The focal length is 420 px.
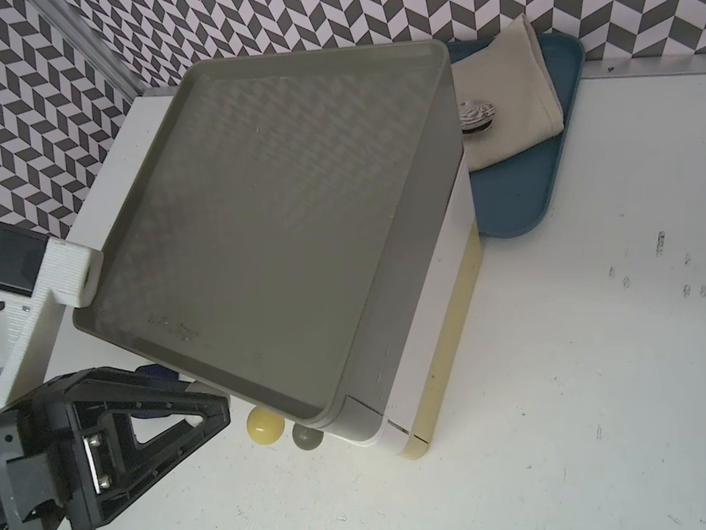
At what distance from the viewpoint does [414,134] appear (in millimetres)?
215

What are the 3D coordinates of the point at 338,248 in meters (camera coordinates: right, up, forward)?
(-0.007, 0.006, 0.206)

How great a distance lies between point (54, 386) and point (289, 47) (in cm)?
50.2

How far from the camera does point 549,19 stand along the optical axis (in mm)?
455

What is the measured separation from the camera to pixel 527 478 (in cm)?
32.8

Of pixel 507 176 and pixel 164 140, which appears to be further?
pixel 507 176

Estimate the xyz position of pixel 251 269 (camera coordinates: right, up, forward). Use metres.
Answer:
(-0.054, -0.003, 0.221)

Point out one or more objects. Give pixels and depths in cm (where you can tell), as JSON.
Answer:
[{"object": "yellow knob", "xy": [263, 426], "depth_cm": 29.5}, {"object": "dark blue tray", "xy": [523, 182], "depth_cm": 43.3}, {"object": "grey knob", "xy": [307, 436]}]

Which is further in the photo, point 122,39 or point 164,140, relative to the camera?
point 122,39

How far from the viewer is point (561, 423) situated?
1.108ft

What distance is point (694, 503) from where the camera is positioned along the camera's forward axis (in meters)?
0.294

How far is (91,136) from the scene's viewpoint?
0.719 meters

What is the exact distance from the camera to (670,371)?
33.2 cm

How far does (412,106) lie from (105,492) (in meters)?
0.233

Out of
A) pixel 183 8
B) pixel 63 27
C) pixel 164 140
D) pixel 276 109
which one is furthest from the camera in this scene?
pixel 63 27

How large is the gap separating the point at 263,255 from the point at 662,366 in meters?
0.312

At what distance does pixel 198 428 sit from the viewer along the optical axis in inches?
8.68

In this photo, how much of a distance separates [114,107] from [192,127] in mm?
598
